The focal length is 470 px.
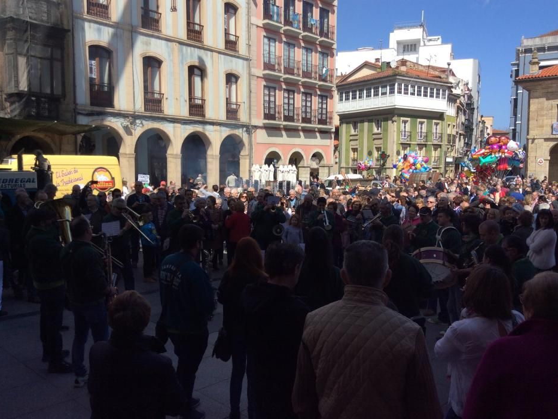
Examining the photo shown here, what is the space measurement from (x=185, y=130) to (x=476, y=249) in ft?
71.0

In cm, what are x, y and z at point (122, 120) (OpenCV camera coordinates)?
(-755, -431, 2265)

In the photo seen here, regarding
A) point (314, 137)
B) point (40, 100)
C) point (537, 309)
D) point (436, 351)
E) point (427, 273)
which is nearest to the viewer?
point (537, 309)

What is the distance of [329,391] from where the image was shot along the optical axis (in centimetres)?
219

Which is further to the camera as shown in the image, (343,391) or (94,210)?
(94,210)

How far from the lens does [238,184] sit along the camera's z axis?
2542cm

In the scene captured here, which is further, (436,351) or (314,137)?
(314,137)

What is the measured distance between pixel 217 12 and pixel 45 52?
9.85m

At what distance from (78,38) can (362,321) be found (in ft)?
72.5

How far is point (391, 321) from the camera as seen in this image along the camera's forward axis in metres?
2.12

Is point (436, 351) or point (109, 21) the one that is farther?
point (109, 21)

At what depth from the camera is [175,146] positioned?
989 inches

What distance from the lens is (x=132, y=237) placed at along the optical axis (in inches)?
398

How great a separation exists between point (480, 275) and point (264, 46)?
28.2m

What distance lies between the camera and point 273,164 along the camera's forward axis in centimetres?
3037

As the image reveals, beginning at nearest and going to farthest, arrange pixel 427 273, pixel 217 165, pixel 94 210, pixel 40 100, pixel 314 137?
pixel 427 273 < pixel 94 210 < pixel 40 100 < pixel 217 165 < pixel 314 137

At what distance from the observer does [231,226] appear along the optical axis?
917 cm

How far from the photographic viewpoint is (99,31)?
21.3 meters

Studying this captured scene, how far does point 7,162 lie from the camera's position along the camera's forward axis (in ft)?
48.3

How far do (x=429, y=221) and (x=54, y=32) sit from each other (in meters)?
18.9

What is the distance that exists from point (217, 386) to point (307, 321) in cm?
286

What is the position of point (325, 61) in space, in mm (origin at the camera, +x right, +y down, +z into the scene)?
(3297, -10469, 33254)

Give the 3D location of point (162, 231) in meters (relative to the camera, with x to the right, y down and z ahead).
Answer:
(-2.31, 0.43, 9.36)
